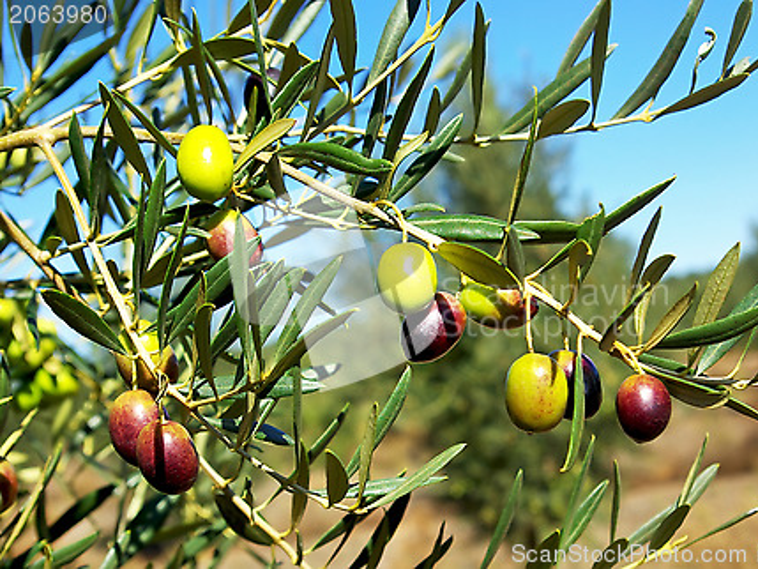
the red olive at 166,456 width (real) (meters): 0.017
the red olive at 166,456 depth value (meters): 0.287
